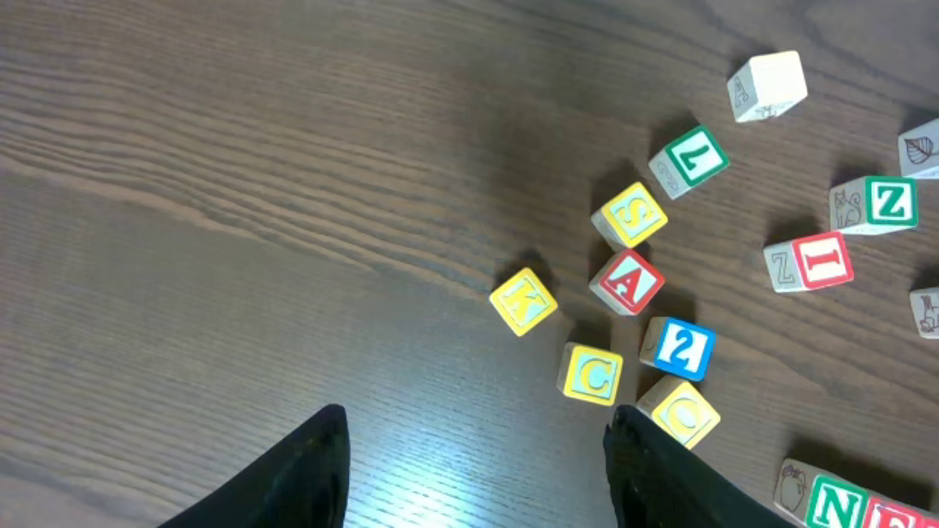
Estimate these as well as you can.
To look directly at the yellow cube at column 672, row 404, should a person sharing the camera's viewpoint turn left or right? Right.
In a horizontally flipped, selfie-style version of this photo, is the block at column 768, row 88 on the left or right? Left.
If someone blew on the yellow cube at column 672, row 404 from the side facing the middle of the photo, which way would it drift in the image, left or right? Right.
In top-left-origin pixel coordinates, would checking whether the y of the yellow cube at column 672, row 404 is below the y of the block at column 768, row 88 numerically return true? No.
